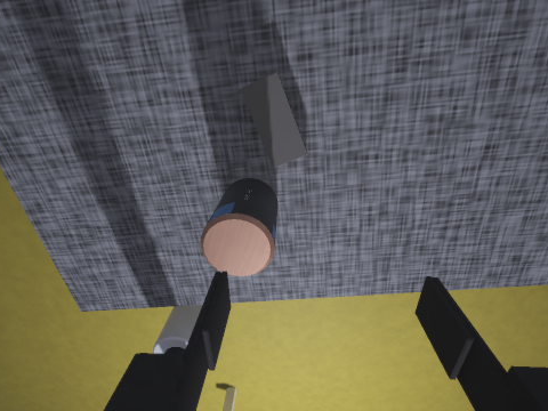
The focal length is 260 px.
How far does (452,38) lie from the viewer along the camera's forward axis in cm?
27.0

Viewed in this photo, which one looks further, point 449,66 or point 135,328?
point 135,328

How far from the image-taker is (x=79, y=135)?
33.4 centimetres

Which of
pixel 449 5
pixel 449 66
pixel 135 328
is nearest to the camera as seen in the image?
pixel 449 5

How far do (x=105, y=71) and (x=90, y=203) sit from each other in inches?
6.95

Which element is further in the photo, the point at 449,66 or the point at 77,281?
the point at 77,281

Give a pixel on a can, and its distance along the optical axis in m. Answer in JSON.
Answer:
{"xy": [242, 228], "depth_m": 0.252}

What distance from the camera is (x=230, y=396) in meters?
1.782

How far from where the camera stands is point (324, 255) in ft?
1.285

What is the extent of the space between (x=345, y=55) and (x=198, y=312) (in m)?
0.483

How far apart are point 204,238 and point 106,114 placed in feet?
0.665

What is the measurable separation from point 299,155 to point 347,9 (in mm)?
153

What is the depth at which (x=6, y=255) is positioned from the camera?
143.8 centimetres

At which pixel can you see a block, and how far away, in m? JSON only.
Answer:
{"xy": [274, 119], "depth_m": 0.291}

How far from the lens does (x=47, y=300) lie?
1566 mm

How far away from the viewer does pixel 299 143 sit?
0.988 ft

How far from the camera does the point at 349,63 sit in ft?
0.936

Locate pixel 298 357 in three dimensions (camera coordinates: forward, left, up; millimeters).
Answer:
(1682, -161, -969)

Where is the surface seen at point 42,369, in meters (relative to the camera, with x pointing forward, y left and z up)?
(1.839, 1.558, -1.108)
